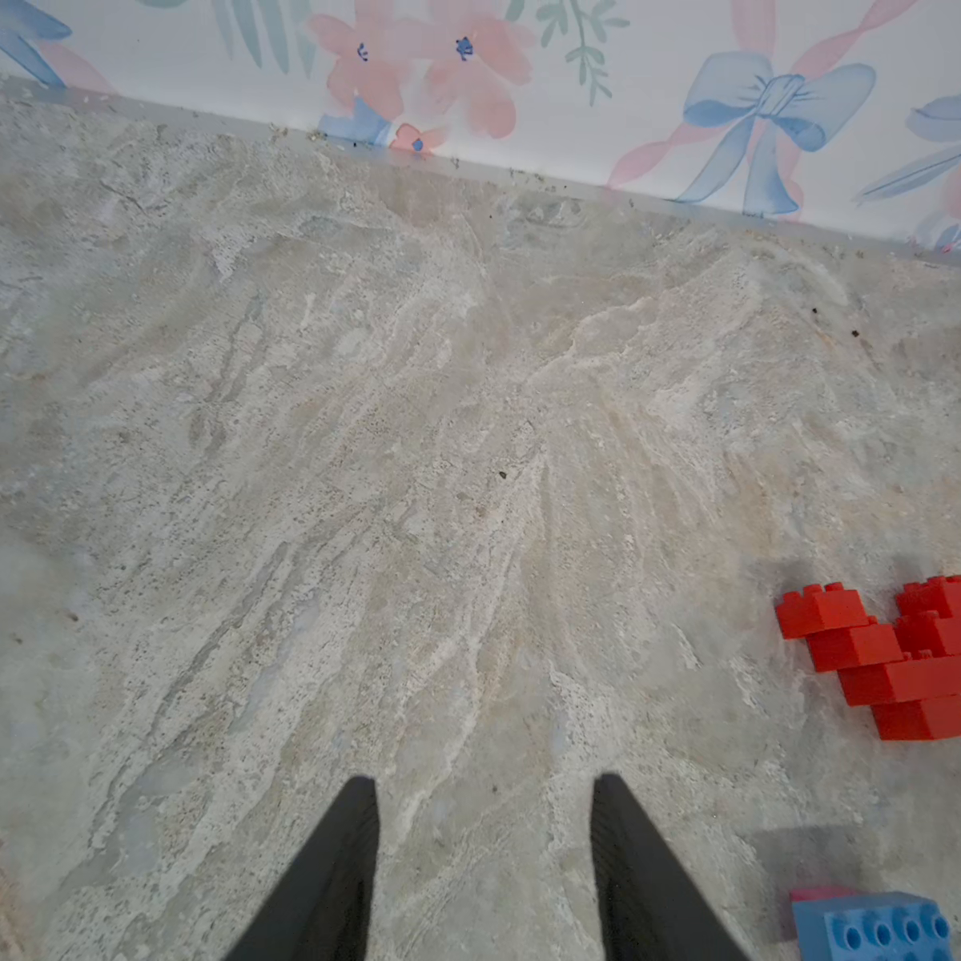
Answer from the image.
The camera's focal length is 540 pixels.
vertical offset of the blue studded plastic brick from the tool axis in the gripper's frame?
173mm down.
Figure out whether the blue studded plastic brick lies left or right of the hand.
Right.
How far should the end effector advance along its axis to be level with the blue studded plastic brick?
64mm.
